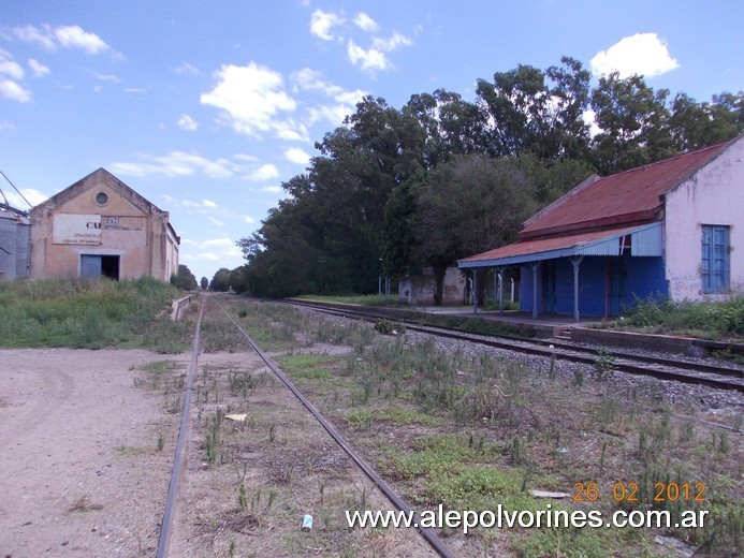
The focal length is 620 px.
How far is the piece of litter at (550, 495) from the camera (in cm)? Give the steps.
Edges: (530, 493), (570, 496)
Actual span ≈ 32.8 cm
Apparent span = √((570 − 530)² + (496 − 493)²) = 40 px
Distance = focal length × actual span ÷ apparent span = 620 × 32.8 ÷ 40 = 508.4 cm
